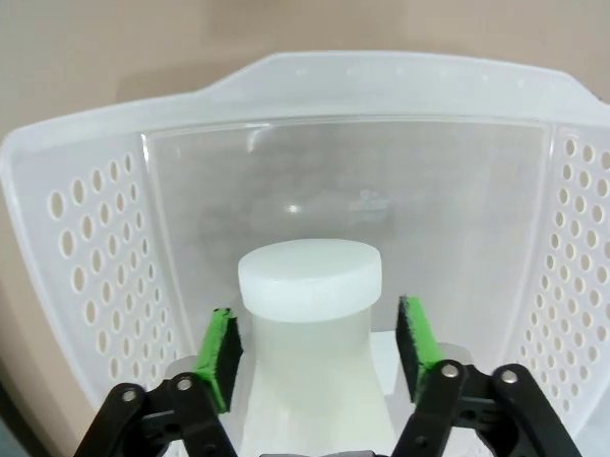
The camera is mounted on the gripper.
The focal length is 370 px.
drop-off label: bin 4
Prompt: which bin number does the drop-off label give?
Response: The drop-off label gives bin 4.

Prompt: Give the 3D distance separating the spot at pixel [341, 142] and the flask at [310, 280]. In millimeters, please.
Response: 60

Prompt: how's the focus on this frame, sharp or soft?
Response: Slightly soft

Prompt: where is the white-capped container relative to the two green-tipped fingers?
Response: It's between the two green-tipped fingers.

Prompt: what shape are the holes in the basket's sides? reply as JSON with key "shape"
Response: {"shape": "oval"}

